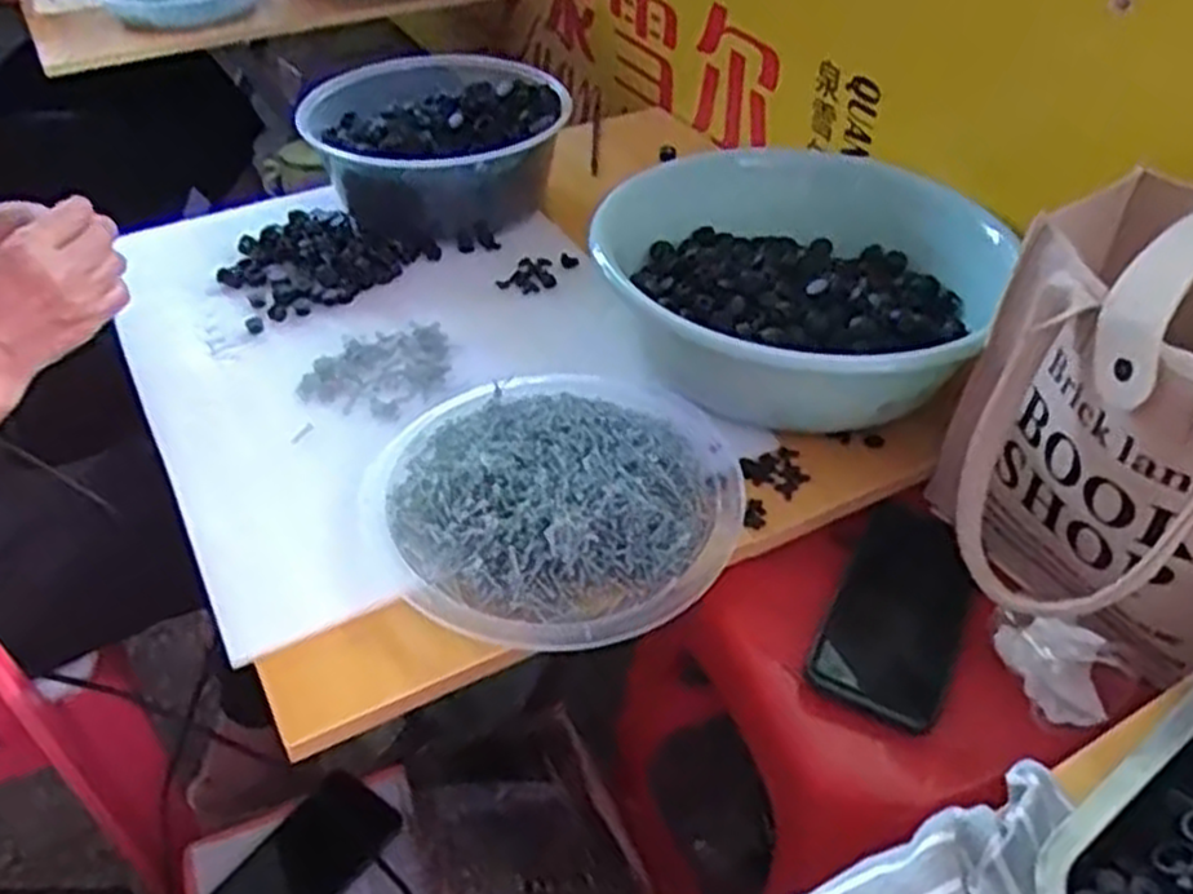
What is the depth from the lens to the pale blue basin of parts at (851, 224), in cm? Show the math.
Opposite edges: (588, 238), (1002, 298)
True size across the view ≈ 30.9 cm
Apparent size = √((1002 − 588)² + (298 − 238)²) = 418 px
Focal length ≈ 1000 px
Depth = focal length × true size ÷ apparent size = 1000 × 30.9 ÷ 418 = 73.9 cm
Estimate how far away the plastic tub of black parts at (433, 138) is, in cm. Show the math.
Opposite edges: (295, 114), (571, 114)
True size across the view ≈ 25.0 cm
Apparent size = 571 − 295 = 276 px
Depth = focal length × true size ÷ apparent size = 1000 × 25.0 ÷ 276 = 90.6 cm
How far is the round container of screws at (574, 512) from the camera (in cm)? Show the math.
Opposite edges: (361, 512), (744, 512)
True size across the view ≈ 24.3 cm
Apparent size = 744 − 361 = 383 px
Depth = focal length × true size ÷ apparent size = 1000 × 24.3 ÷ 383 = 63.4 cm
